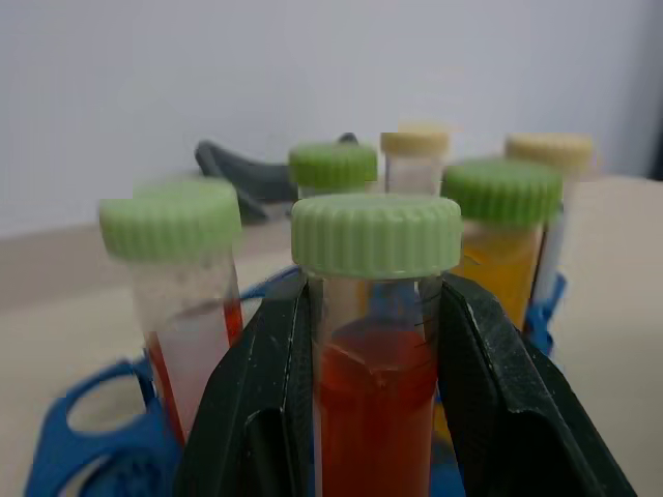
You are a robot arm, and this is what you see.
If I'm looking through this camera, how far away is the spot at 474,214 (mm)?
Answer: 114 mm.
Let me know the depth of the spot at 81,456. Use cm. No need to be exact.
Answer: 13 cm.
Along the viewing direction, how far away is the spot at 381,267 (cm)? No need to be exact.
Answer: 8 cm.
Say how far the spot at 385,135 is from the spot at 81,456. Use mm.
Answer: 181 mm.
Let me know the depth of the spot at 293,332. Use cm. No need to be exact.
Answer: 8 cm.
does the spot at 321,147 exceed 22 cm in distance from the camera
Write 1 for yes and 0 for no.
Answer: 0
